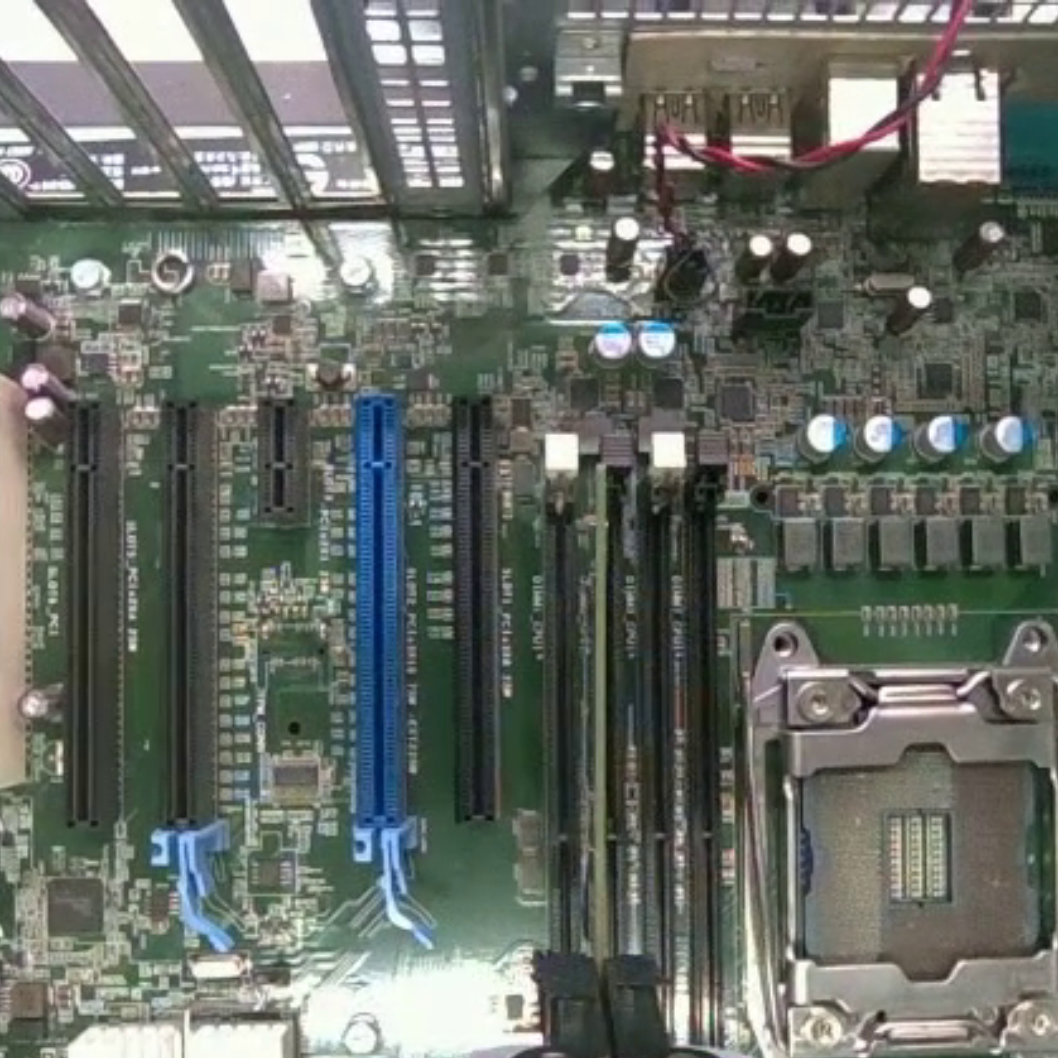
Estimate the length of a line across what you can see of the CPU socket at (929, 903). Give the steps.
True span: about 8.3 cm
Endpoints: (927, 668), (931, 1052)
Apparent span = sqrt((931 - 927)^2 + (1052 - 668)^2) = 384 px
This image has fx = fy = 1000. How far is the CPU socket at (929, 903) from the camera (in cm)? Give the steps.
Distance from the camera = focal length * true span / apparent span = 1000 * 8.3 / 384 = 21.6 cm
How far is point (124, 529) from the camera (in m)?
0.215
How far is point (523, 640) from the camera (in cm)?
21.7
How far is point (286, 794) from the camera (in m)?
0.215
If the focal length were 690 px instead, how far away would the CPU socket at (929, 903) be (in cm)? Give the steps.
Distance from the camera = focal length * true span / apparent span = 690 * 8.3 / 384 = 14.9 cm
